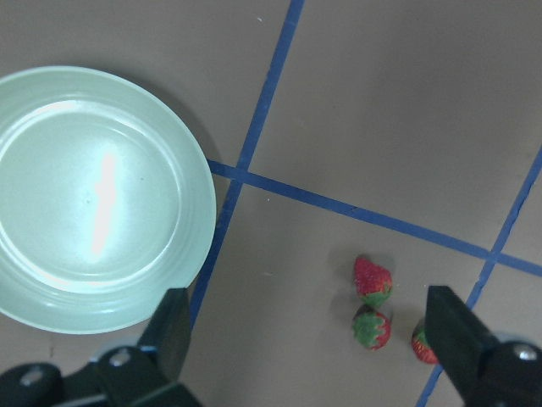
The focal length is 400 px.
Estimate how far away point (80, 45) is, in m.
0.282
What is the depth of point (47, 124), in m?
0.283
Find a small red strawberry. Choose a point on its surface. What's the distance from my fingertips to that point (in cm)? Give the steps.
Where the fingertips would meet: pixel (306, 298), depth ~ 15.9 cm
Small red strawberry: pixel (371, 277), depth ~ 32.0 cm
Ahead = object depth - fingertip depth = 32.0 - 15.9 = 16.1 cm
Right of the fingertips ~ 6.4 cm
Down from the fingertips ~ 2.2 cm
Total distance = sqrt(ahead**2 + right**2 + down**2) = sqrt(16.1**2 + 6.4**2 + 2.2**2) = 17.5 cm
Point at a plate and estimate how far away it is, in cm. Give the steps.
Pixel: (107, 207)
Edges: (107, 73), (107, 331)
Size in pixels = 331 - 73 = 258 px
Physical size ~ 19.0 cm
Depth = focal length * physical size / size in pixels = 400 * 19.0 / 258 = 29.5 cm
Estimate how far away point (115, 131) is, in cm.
29.1
